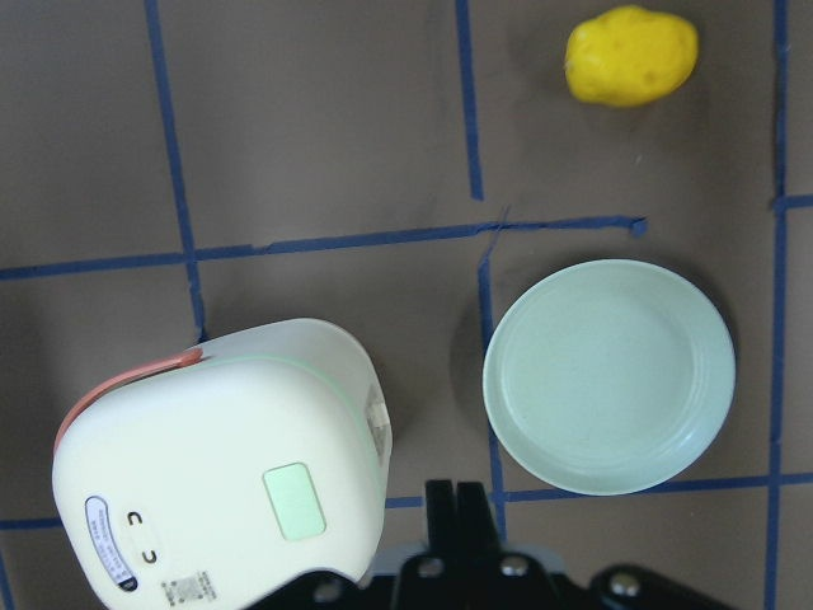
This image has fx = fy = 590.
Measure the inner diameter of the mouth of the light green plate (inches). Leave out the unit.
7.4
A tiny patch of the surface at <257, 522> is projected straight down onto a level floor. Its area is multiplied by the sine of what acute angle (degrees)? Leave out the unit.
88
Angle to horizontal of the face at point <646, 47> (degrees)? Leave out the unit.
7
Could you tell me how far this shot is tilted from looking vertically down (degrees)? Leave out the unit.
12
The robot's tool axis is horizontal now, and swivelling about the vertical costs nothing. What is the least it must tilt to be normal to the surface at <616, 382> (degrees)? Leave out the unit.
90
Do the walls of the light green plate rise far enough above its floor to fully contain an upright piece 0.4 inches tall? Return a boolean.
True
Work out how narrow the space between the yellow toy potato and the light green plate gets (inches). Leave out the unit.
4.5
